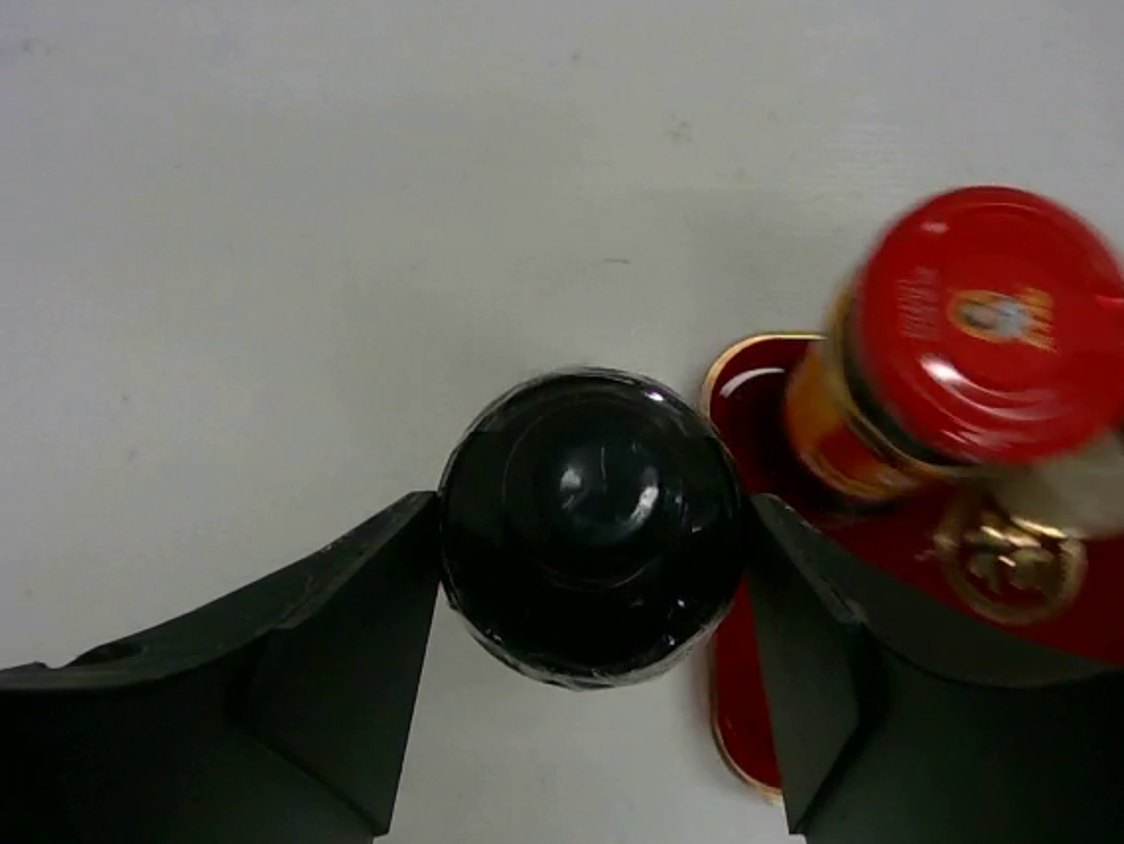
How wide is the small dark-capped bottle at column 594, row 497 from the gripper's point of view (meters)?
0.054
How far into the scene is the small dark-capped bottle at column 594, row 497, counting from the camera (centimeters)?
12.9
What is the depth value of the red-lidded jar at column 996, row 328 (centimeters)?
17.4
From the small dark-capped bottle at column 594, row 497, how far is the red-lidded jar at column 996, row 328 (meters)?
0.107
